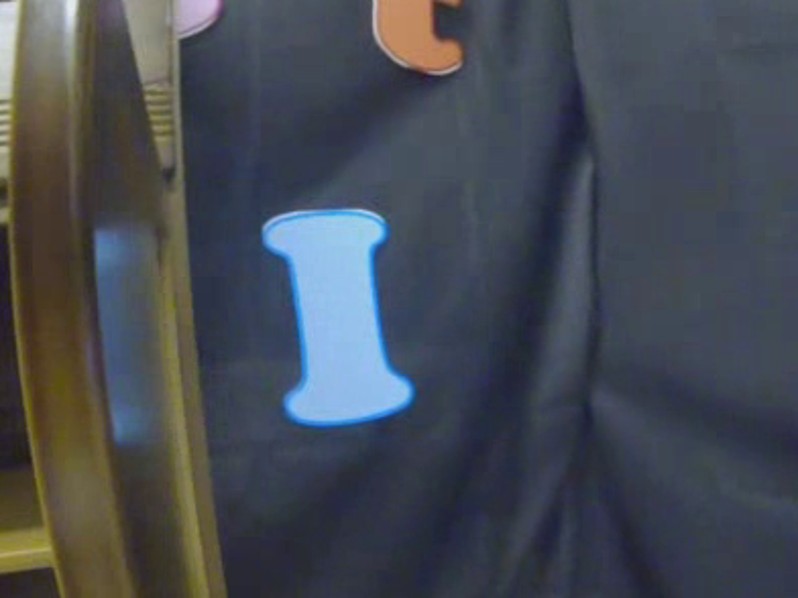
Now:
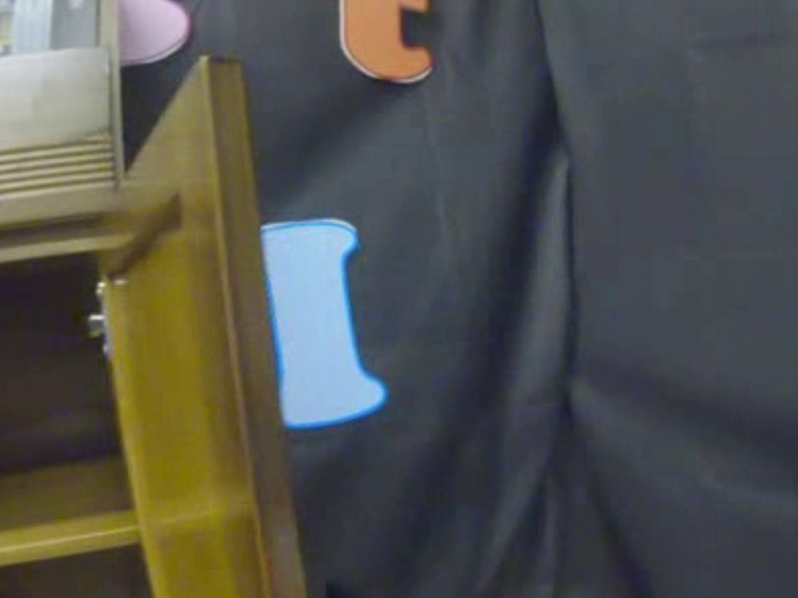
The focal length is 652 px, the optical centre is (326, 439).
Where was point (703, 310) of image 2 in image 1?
[731, 315]
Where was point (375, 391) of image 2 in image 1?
[401, 390]
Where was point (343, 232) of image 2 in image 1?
[371, 224]
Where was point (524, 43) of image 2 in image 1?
[552, 43]
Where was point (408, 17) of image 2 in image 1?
[440, 9]
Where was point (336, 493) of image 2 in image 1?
[357, 493]
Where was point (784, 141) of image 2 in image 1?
out of view
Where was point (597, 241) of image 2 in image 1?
[623, 243]
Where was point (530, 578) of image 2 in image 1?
[542, 585]
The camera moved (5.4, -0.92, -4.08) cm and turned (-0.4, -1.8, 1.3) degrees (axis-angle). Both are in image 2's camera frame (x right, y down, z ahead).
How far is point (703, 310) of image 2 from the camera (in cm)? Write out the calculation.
Same point in image 1: (731, 315)
Lens distortion: too large to triangulate
Estimated depth ≈ 78.6 cm
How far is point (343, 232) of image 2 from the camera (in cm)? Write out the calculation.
Same point in image 1: (371, 224)
Lens distortion: too large to triangulate
Estimated depth ≈ 87.6 cm
